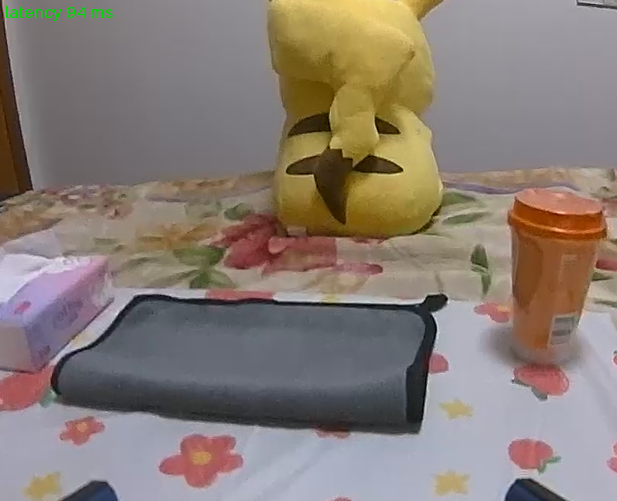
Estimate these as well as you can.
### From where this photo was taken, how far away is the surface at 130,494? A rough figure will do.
Around 346 mm

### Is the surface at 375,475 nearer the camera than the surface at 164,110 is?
Yes

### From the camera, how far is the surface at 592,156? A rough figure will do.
Around 1679 mm

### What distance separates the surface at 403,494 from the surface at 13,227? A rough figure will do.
Around 850 mm

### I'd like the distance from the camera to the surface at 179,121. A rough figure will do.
Around 1897 mm

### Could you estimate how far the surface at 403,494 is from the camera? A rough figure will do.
Around 336 mm

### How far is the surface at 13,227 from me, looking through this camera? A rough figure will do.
Around 932 mm

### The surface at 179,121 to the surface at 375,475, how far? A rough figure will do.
Around 1715 mm

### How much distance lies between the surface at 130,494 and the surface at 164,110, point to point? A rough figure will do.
Around 1715 mm

